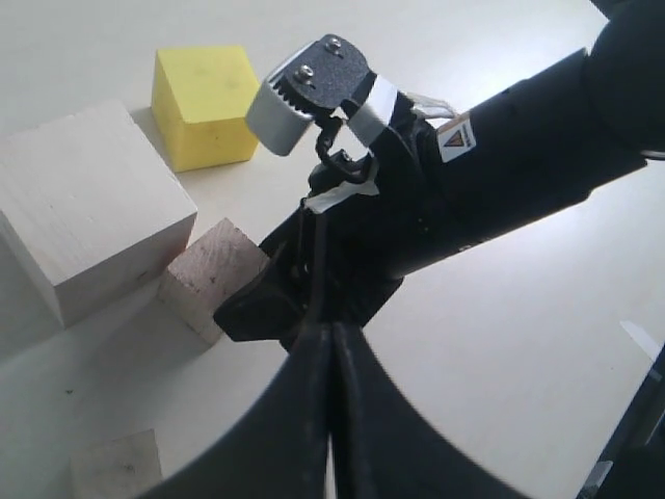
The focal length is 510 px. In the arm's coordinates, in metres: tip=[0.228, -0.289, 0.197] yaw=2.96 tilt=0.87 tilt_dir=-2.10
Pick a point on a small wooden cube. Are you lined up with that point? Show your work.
Small wooden cube: pixel (115, 462)
Where the gripper would land if lowered vertically: (195, 428)
Error right in the image ≈ -0.041 m
Error up in the image ≈ -0.019 m
Image right, in the arm's axes = (cos(yaw), sin(yaw)) = (cos(2.96), sin(2.96)) = (-0.984, 0.181)
Image up, in the arm's axes = (-sin(yaw), cos(yaw)) = (-0.181, -0.984)
Move = error right × image right + error up × image up = -0.041 × (-0.984, 0.181) + (-0.019) × (-0.181, -0.984) = (0.044, 0.011) m
Target = tip + move = (0.228, -0.289) + (0.044, 0.011) = (0.272, -0.278) m
Length of the move = √(0.044² + 0.011²) = 0.045 m
Lined up (within 0.02 m)? 0.045 ≥ 0.02, so no
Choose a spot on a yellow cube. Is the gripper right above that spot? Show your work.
Yellow cube: pixel (205, 104)
Where the gripper would land if lowered vertically: (195, 428)
Error right in the image ≈ -0.023 m
Error up in the image ≈ 0.191 m
Image right, in the arm's axes = (cos(yaw), sin(yaw)) = (cos(2.96), sin(2.96)) = (-0.984, 0.181)
Image up, in the arm's axes = (-sin(yaw), cos(yaw)) = (-0.181, -0.984)
Move = error right × image right + error up × image up = -0.023 × (-0.984, 0.181) + 0.191 × (-0.181, -0.984) = (-0.012, -0.192) m
Target = tip + move = (0.228, -0.289) + (-0.012, -0.192) = (0.216, -0.481) m
Length of the move = √((-0.012)² + (-0.192)²) = 0.192 m
Lined up (within 0.02 m)? 0.192 ≥ 0.02, so no
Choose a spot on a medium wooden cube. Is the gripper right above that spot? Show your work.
Medium wooden cube: pixel (209, 274)
Where the gripper would land if lowered vertically: (195, 428)
Error right in the image ≈ -0.008 m, after correcting for the viewing angle (in raw pixels, the point is right of the landing spot)
Error up in the image ≈ 0.078 m
Image right, in the arm's axes = (cos(yaw), sin(yaw)) = (cos(2.96), sin(2.96)) = (-0.984, 0.181)
Image up, in the arm's axes = (-sin(yaw), cos(yaw)) = (-0.181, -0.984)
Move = error right × image right + error up × image up = -0.008 × (-0.984, 0.181) + 0.078 × (-0.181, -0.984) = (-0.006, -0.078) m
Target = tip + move = (0.228, -0.289) + (-0.006, -0.078) = (0.222, -0.367) m
Length of the move = √((-0.006)² + (-0.078)²) = 0.078 m
Lined up (within 0.02 m)? 0.078 ≥ 0.02, so no
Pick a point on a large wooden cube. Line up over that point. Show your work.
Large wooden cube: pixel (88, 208)
Where the gripper would land if lowered vertically: (195, 428)
Error right in the image ≈ -0.073 m
Error up in the image ≈ 0.094 m
Image right, in the arm's axes = (cos(yaw), sin(yaw)) = (cos(2.96), sin(2.96)) = (-0.984, 0.181)
Image up, in the arm's axes = (-sin(yaw), cos(yaw)) = (-0.181, -0.984)
Move = error right × image right + error up × image up = -0.073 × (-0.984, 0.181) + 0.094 × (-0.181, -0.984) = (0.055, -0.106) m
Target = tip + move = (0.228, -0.289) + (0.055, -0.106) = (0.283, -0.395) m
Length of the move = √(0.055² + (-0.106)²) = 0.119 m
Lined up already (within 0.02 m)? 0.119 ≥ 0.02, so no
